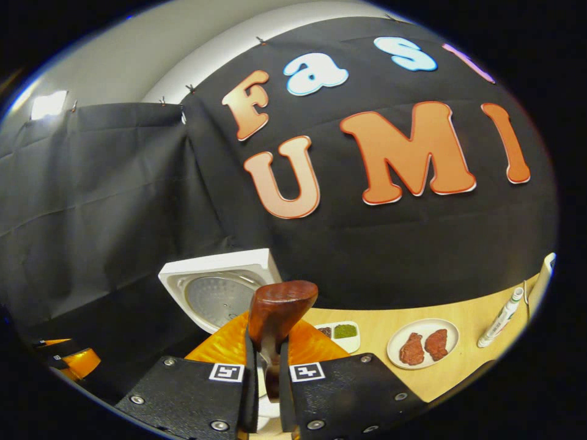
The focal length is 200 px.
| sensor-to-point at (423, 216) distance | 52 centimetres |
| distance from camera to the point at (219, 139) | 90 centimetres |
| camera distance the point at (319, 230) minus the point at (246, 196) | -18 centimetres |
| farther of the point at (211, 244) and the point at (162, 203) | the point at (211, 244) |
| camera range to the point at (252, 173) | 84 centimetres |
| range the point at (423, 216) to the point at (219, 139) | 99 centimetres |
